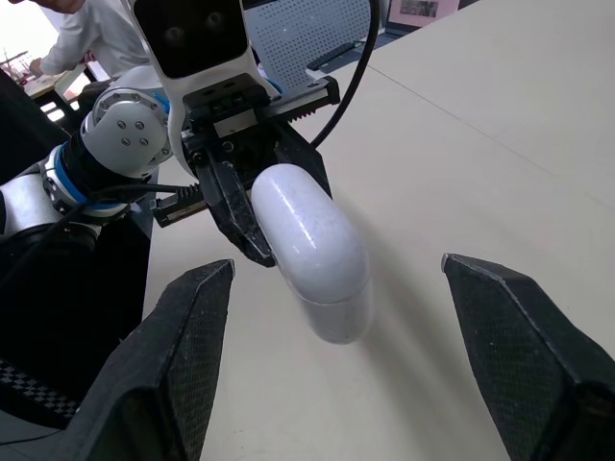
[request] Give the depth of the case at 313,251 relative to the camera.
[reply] Approx. 8.8 centimeters.
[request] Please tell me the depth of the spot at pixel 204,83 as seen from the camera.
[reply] Approx. 16.8 centimeters.
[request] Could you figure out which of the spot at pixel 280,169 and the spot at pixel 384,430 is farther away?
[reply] The spot at pixel 384,430.
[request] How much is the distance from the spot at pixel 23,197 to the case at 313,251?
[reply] Approx. 30.9 centimeters.
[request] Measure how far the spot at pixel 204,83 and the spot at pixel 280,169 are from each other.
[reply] Approx. 7.1 centimeters.
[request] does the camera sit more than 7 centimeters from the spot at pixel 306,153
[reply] Yes.
